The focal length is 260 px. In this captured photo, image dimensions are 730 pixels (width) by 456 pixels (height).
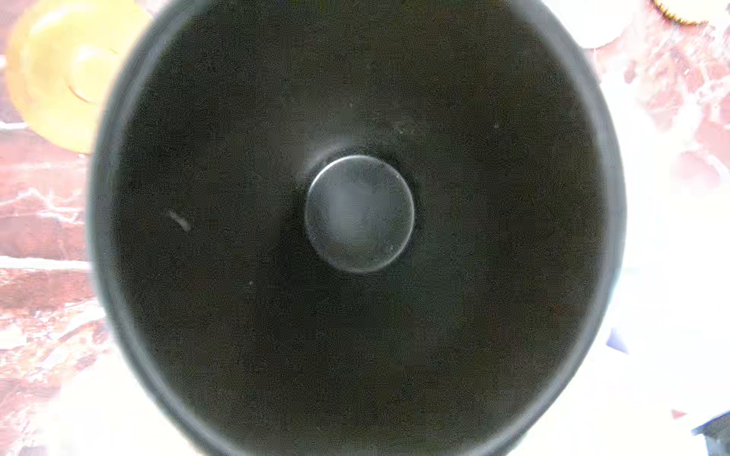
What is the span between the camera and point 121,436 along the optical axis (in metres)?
0.19

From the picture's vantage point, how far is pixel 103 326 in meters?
0.19

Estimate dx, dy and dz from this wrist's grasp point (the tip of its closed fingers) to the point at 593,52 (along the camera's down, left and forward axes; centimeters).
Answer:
(-20.2, -21.3, 14.3)

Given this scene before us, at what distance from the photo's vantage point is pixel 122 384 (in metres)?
0.19

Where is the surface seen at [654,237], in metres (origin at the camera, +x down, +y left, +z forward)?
(0.009, -0.275, 0.243)

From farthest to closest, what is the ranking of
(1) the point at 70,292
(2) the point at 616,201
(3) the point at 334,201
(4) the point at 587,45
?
1. (4) the point at 587,45
2. (1) the point at 70,292
3. (3) the point at 334,201
4. (2) the point at 616,201

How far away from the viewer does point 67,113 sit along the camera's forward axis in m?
0.18

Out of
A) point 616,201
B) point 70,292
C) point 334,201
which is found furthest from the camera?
point 70,292

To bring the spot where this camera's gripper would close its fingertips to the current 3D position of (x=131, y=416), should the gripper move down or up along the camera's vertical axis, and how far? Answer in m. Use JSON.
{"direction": "down", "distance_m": 0.082}

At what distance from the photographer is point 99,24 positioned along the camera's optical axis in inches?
7.20

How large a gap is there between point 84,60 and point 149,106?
23.1 cm

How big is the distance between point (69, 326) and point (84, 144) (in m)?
0.12

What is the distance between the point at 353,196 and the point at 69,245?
218 millimetres

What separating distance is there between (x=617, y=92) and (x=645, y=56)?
4.6 cm

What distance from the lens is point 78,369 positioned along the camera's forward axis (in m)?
0.19

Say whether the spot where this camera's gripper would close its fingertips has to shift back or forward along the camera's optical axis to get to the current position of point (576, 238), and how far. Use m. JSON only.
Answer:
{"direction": "back", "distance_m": 0.044}

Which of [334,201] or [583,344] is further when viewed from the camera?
[334,201]

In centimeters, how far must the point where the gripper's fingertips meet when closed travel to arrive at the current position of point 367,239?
6.3

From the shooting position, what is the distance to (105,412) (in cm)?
18.9

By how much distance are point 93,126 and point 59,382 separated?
0.17 meters

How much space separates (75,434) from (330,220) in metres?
0.25

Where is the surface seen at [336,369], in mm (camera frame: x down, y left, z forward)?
(37, 8, 71)

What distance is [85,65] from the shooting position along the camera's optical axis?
184 millimetres

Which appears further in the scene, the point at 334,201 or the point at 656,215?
the point at 656,215

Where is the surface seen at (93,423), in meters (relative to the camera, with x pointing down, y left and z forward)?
(0.135, 0.199, 0.188)

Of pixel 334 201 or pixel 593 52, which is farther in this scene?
pixel 593 52

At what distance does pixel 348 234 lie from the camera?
5.42 inches
